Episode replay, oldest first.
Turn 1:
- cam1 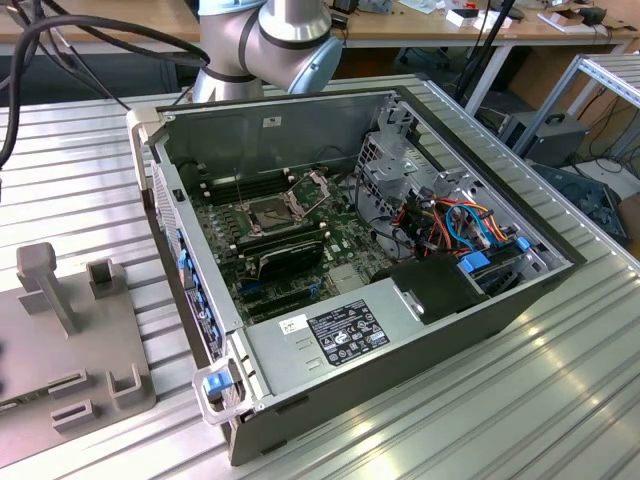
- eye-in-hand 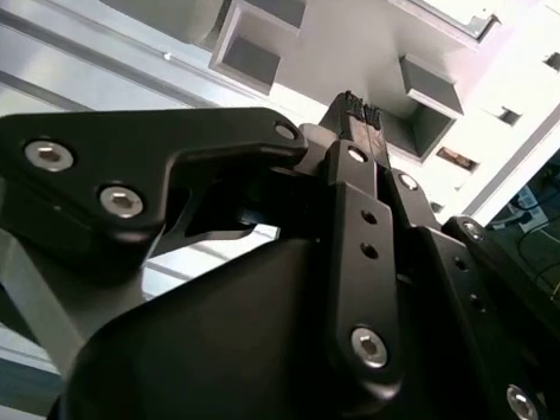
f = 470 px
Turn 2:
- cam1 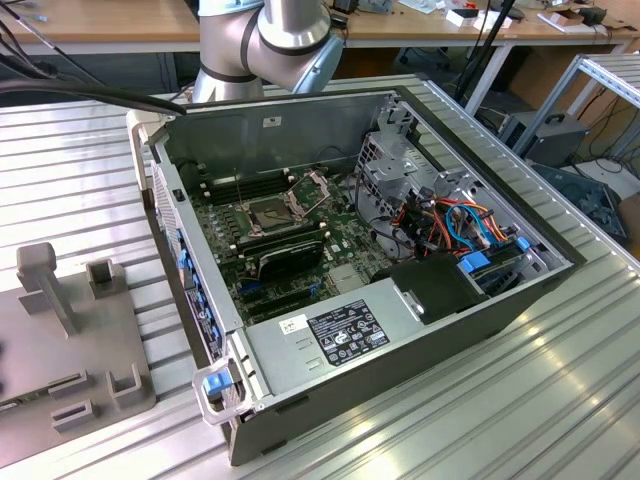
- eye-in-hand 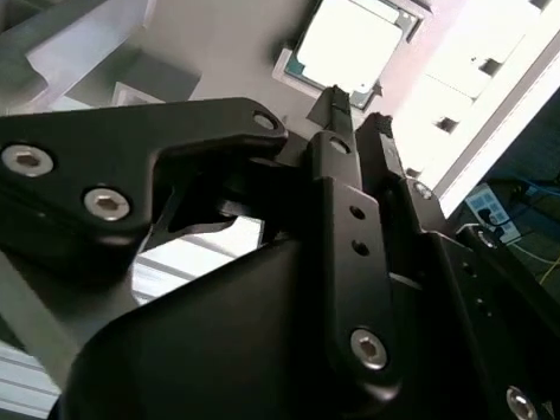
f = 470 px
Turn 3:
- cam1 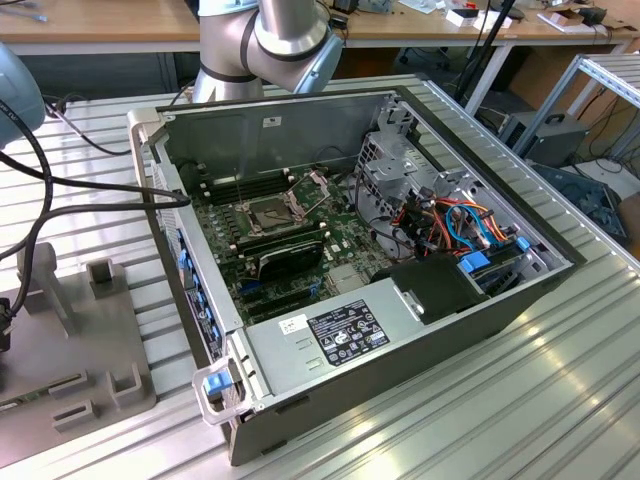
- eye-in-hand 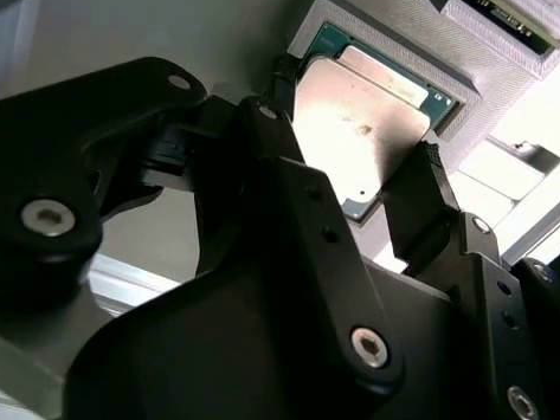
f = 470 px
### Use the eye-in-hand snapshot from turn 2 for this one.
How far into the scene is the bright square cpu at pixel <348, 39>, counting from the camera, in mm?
Around 227 millimetres.

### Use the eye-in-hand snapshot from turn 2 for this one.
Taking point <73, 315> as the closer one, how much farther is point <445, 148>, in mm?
Around 210 millimetres.

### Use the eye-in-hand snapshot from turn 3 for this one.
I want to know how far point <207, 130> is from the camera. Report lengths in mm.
Around 110 millimetres.

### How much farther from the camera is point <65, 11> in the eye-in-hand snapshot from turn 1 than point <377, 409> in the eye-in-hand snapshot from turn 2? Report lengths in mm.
201 millimetres.

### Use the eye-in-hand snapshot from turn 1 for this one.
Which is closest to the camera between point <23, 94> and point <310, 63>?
Point <310, 63>.

